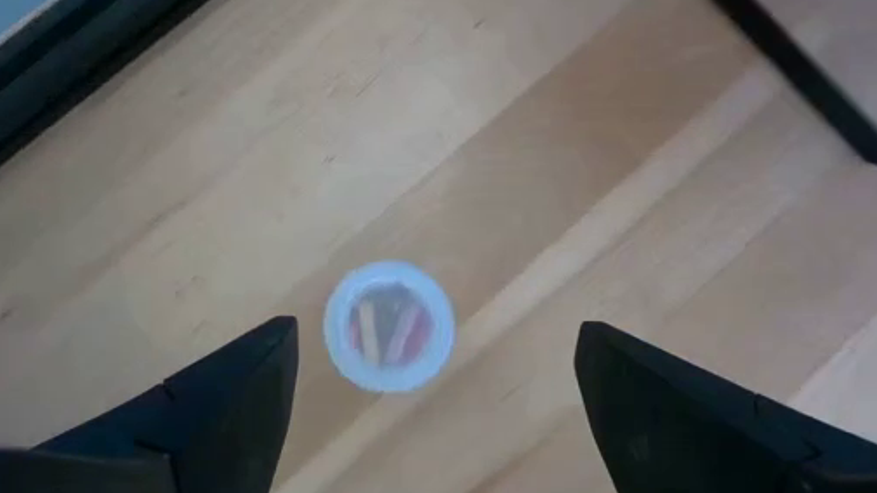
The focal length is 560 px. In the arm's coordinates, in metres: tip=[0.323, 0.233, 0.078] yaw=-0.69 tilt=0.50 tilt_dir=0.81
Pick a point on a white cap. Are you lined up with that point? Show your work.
White cap: pixel (405, 334)
Going straight down, the gripper lands at: (427, 345)
Error right in the image: about -0.005 m
Error up in the image: about 0.002 m
Image right, in the arm's axes = (cos(yaw), sin(yaw)) = (cos(-0.69), sin(-0.69)) = (0.771, -0.637)
Image up, in the arm's axes = (-sin(yaw), cos(yaw)) = (0.637, 0.771)
Move = error right * image right + error up * image up = -0.005 * (0.771, -0.637) + 0.002 * (0.637, 0.771) = (-0.003, 0.005) m
Goal = tip + move = (0.323, 0.233) + (-0.003, 0.005) = (0.320, 0.238) m
Length of the move = sqrt((-0.003)^2 + 0.005^2) = 0.006 m
Lined up (within 0.02 m)? 0.006 < 0.02, so yes
